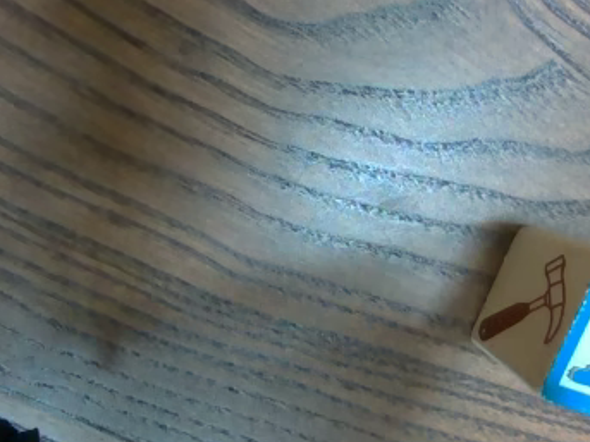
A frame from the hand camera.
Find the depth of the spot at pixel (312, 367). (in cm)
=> Around 13.0 centimeters.
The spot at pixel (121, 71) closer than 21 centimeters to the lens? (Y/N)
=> Y.
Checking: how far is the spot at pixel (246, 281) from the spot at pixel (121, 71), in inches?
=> Around 2.0 inches.
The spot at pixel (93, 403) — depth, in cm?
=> Around 12.5 centimeters.
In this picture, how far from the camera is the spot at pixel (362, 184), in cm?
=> Around 12.6 centimeters.
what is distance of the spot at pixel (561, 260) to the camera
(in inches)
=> Around 4.4 inches.
